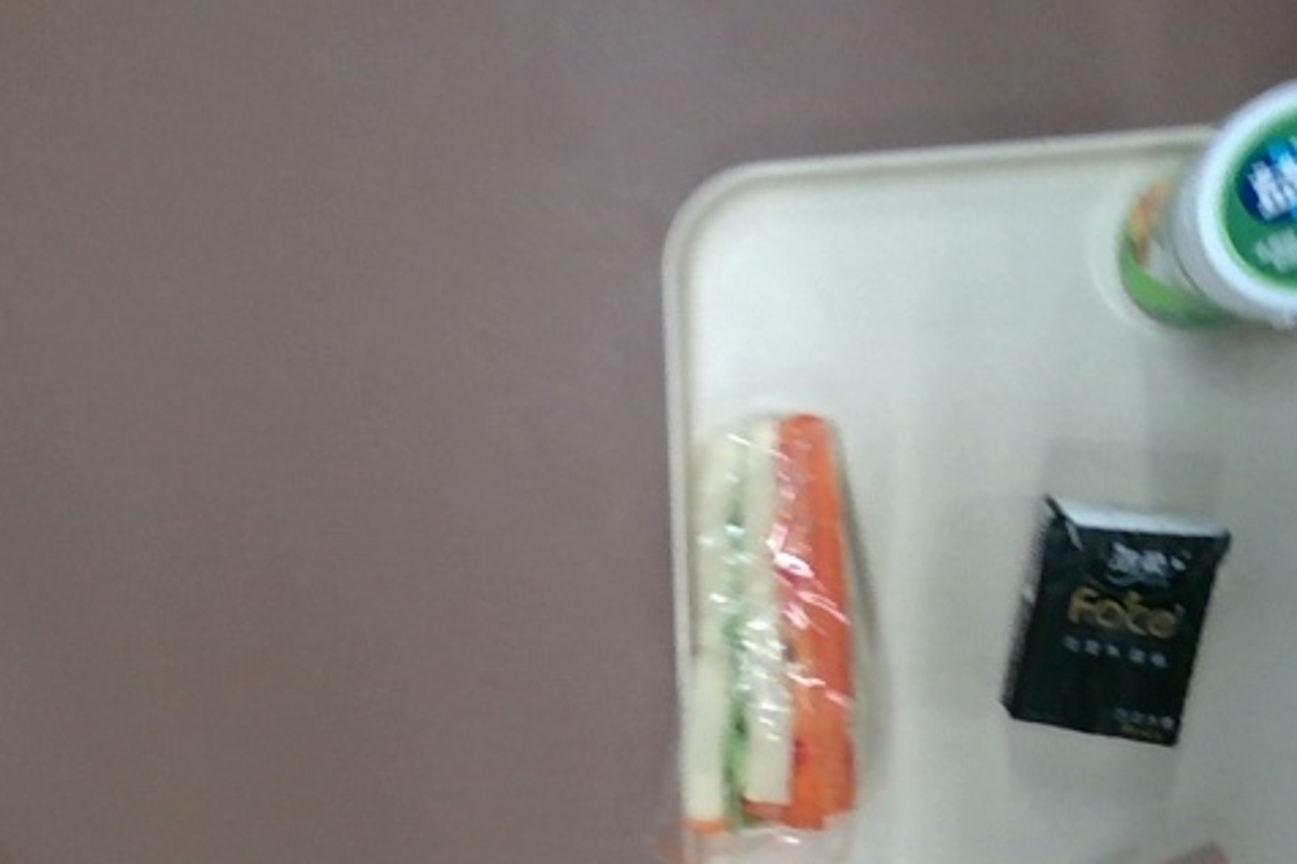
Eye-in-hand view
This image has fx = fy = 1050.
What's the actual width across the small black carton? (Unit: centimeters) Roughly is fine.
5

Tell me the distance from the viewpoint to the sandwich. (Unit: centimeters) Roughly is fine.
37

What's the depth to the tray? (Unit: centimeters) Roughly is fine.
35

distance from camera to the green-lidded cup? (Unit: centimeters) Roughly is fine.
25

